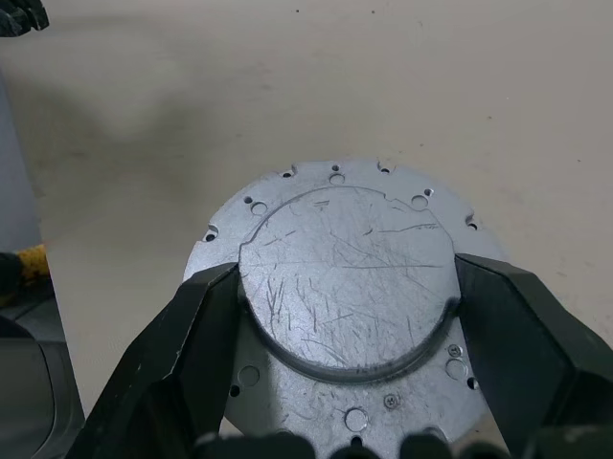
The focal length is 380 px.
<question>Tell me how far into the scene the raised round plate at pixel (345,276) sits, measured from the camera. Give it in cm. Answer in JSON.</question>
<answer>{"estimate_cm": 9.5}</answer>
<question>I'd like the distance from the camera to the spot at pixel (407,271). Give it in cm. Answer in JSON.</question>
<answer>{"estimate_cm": 9.6}</answer>
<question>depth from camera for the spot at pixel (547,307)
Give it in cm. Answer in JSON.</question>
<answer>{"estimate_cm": 6.8}</answer>
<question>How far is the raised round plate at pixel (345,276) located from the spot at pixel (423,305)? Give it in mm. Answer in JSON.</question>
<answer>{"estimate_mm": 20}</answer>
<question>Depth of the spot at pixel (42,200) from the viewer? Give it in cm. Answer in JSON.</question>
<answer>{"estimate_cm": 15.7}</answer>
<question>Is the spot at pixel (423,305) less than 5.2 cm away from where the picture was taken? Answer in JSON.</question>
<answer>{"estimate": false}</answer>
